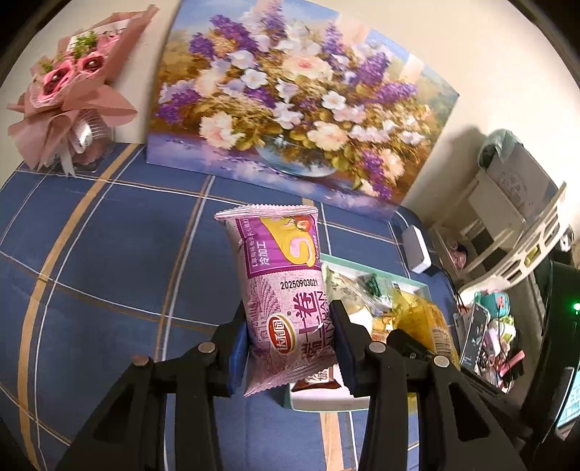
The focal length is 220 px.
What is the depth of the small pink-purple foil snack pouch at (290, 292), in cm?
10.6
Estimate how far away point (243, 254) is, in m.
0.106
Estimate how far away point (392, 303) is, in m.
0.332
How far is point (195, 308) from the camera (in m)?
0.261
